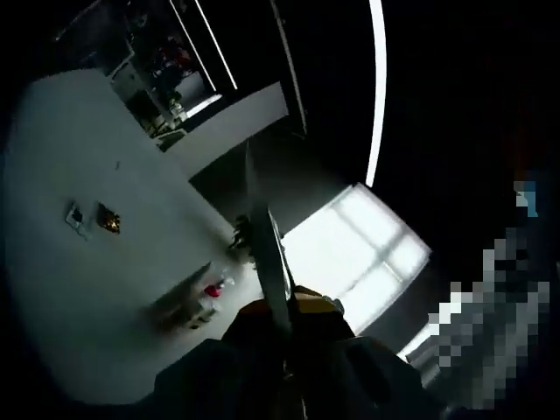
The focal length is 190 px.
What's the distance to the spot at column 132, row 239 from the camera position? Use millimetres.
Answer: 327 mm.
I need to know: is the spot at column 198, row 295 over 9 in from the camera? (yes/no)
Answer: Yes.
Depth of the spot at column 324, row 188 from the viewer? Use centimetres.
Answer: 303.9 cm.
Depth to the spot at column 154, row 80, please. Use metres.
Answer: 2.295 m.
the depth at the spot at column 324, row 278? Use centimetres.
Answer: 239.9 cm.
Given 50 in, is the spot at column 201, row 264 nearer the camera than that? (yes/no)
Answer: Yes.
